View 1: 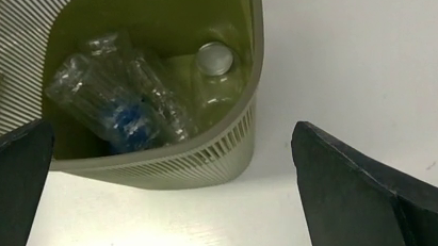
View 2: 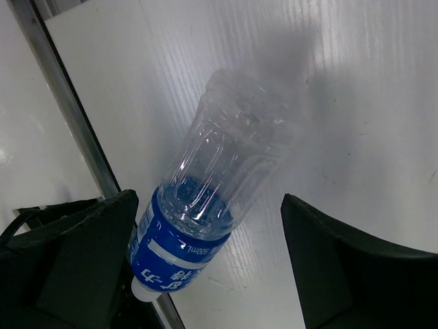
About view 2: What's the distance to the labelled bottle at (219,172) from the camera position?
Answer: Approx. 21.1 centimeters.
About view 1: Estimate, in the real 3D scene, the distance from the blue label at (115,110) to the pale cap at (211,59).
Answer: Approx. 16.3 centimeters.
